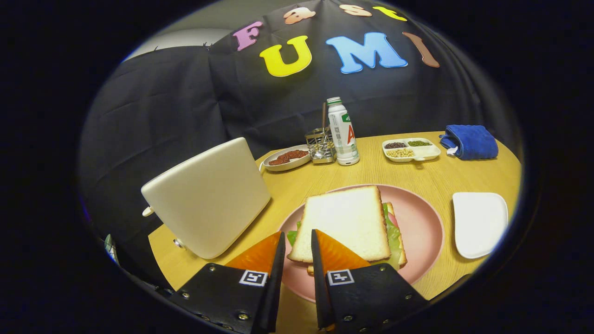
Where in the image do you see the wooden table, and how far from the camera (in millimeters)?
(371, 171), 345 millimeters

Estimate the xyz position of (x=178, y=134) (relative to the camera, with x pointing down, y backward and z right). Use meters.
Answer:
(-0.266, -0.666, -0.741)

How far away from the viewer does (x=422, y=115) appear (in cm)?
50.0

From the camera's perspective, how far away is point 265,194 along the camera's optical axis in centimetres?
32.3

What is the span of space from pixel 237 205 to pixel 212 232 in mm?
75

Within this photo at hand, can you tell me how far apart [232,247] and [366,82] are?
845mm

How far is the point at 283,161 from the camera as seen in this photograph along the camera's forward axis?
21.86 inches

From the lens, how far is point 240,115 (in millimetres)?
923

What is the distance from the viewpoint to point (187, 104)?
2.261 ft

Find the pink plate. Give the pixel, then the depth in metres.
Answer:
[425,222], 0.144 metres

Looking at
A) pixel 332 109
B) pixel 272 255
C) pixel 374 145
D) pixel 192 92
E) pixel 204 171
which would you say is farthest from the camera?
pixel 192 92

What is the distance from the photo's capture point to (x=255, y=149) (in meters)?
1.012

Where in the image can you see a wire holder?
(320, 146)

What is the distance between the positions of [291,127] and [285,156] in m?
0.297

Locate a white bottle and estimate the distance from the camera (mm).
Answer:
(343, 132), 373 mm

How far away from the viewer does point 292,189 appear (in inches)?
15.02

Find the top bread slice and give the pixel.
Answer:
[346,220]

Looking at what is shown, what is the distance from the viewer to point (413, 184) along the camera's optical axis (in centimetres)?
23.9

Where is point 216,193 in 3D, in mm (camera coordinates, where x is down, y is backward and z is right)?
(37, -215, -136)

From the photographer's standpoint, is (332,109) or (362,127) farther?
(362,127)

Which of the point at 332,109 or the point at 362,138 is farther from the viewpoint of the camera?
the point at 362,138

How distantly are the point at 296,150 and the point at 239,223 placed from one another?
0.448 meters

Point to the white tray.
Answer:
(480, 222)
